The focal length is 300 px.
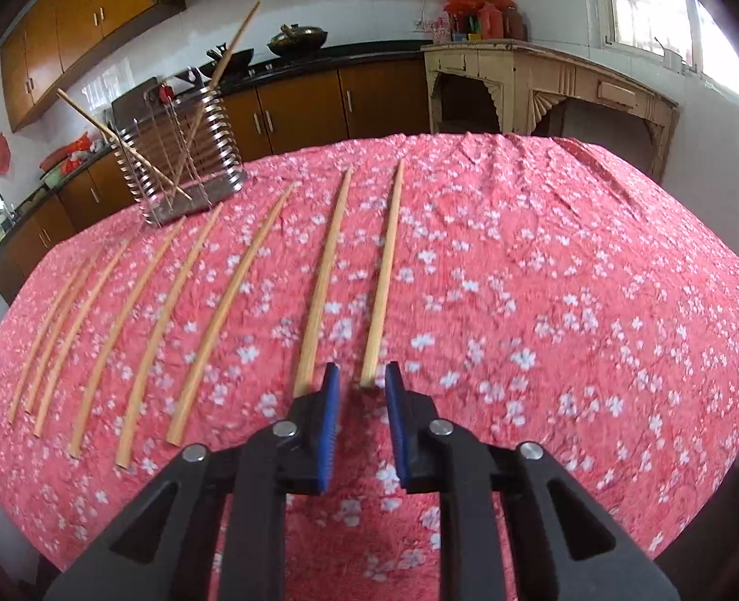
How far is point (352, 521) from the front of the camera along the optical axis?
9.1 centimetres

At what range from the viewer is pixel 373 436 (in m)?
0.12

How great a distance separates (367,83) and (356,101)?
0.10m

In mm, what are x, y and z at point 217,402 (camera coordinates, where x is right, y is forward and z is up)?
(-76, 130, -51)

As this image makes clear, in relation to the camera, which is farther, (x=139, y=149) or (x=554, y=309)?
(x=139, y=149)

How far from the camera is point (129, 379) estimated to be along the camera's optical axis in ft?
0.46

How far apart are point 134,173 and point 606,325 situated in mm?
457

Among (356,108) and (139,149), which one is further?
(356,108)

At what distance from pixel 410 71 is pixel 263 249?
1.34 meters

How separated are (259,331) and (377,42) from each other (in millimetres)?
1955

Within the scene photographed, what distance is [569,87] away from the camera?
0.48 m

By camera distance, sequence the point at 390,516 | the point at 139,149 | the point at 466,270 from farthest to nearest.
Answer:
the point at 139,149 → the point at 466,270 → the point at 390,516

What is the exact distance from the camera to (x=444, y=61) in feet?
2.62

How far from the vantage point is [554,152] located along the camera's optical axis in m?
0.34

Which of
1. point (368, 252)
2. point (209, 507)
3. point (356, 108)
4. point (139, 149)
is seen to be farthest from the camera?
point (356, 108)

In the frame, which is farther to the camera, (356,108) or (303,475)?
(356,108)

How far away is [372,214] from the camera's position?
232 mm

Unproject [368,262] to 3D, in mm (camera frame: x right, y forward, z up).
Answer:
(-1, 190, 24)

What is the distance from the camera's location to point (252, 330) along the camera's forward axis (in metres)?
0.16

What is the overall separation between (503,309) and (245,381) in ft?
0.46

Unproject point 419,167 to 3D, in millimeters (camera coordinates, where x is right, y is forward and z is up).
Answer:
(55, 294, 142)

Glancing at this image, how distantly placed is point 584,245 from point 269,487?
0.801 ft

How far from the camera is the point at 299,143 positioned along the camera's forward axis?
125.8cm
